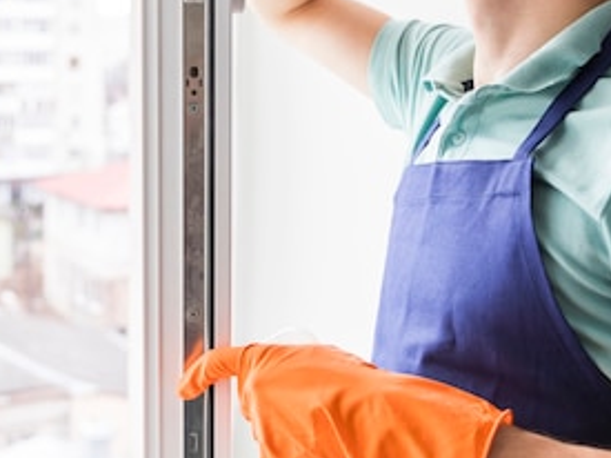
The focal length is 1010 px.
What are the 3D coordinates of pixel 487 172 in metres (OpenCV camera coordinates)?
(0.16, -0.05, 0.94)

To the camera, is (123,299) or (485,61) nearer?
(485,61)

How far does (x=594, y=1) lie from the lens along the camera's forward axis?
0.99 m

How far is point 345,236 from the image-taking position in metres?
1.48

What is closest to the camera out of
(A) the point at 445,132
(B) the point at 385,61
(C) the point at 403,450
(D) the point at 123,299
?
(C) the point at 403,450

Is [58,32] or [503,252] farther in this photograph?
[58,32]

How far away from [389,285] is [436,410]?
24 cm

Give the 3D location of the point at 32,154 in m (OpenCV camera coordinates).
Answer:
(-0.42, -0.11, 1.53)

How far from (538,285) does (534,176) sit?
0.10 m

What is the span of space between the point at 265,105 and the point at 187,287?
0.82m

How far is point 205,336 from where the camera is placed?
31.4 inches

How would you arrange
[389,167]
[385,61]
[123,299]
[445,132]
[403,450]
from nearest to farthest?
1. [403,450]
2. [445,132]
3. [385,61]
4. [389,167]
5. [123,299]

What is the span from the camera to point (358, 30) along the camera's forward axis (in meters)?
1.22

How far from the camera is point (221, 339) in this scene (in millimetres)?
801

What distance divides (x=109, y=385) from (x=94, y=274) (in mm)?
198

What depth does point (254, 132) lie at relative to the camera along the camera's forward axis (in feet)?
5.23

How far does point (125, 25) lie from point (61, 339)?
0.52 metres

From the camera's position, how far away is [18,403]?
159 centimetres

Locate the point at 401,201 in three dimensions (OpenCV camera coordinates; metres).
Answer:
(0.09, -0.03, 1.04)

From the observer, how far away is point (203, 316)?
0.80 m

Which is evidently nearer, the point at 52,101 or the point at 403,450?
the point at 403,450

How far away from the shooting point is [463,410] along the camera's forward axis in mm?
799

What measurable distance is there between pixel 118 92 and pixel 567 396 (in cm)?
97
